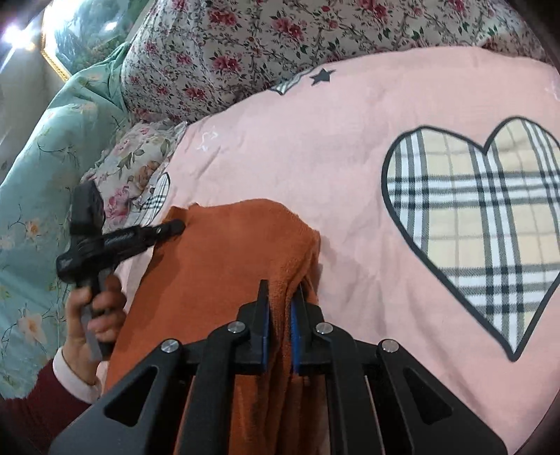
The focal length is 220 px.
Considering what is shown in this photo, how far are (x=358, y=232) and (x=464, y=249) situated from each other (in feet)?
0.261

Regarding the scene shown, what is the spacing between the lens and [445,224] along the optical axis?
0.115 meters

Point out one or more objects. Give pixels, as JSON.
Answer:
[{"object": "large plaid heart", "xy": [472, 228]}]

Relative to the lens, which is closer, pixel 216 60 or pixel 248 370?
pixel 248 370

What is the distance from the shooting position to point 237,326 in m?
0.078

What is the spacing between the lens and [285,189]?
207 mm

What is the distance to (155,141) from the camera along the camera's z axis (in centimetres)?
44.4

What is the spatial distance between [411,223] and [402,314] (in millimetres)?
63

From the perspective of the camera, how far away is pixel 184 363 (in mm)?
62

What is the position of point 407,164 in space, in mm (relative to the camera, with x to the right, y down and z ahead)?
(104, -56, 147)

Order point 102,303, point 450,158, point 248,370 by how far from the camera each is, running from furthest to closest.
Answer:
point 102,303
point 450,158
point 248,370

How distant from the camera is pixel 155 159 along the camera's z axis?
44.8cm

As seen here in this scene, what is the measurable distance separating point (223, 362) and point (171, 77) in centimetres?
52.5

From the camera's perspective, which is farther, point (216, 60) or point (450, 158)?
point (216, 60)

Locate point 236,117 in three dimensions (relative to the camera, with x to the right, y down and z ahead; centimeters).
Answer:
(-7.3, -20.2, 33.3)

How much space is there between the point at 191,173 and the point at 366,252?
0.314 metres

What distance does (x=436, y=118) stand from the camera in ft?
0.456

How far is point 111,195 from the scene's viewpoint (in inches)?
16.73
